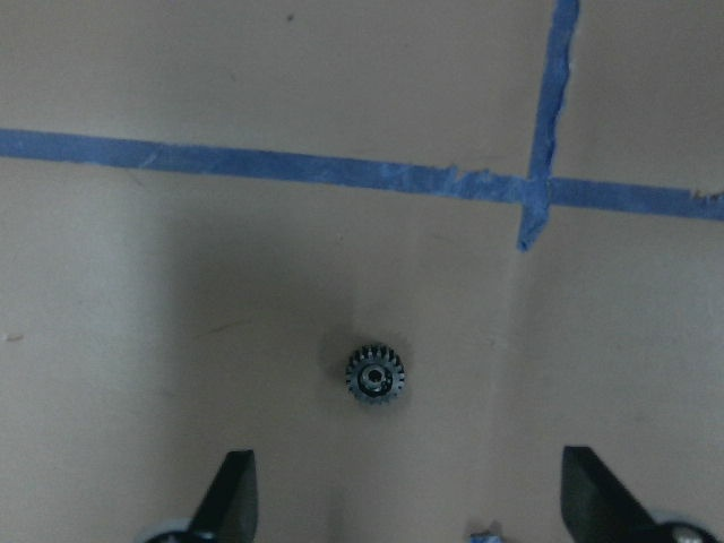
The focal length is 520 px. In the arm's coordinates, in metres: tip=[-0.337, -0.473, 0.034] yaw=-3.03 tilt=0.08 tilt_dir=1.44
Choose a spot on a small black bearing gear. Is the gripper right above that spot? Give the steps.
Small black bearing gear: at (376, 372)
Going straight down, the gripper lands at: (399, 399)
Offset right in the image ≈ -0.008 m
Offset up in the image ≈ 0.014 m
Image right, in the arm's axes = (cos(yaw), sin(yaw)) = (cos(-3.03), sin(-3.03)) = (-0.994, -0.111)
Image up, in the arm's axes = (-sin(yaw), cos(yaw)) = (0.111, -0.994)
Move = offset right × image right + offset up × image up = -0.008 × (-0.994, -0.111) + 0.014 × (0.111, -0.994) = (0.010, -0.013) m
Goal = tip + move = (-0.337, -0.473) + (0.010, -0.013) = (-0.327, -0.486) m
Distance to move = √(0.010² + (-0.013)²) = 0.016 m
Lined up (within 0.02 m)? 0.016 < 0.02, so yes
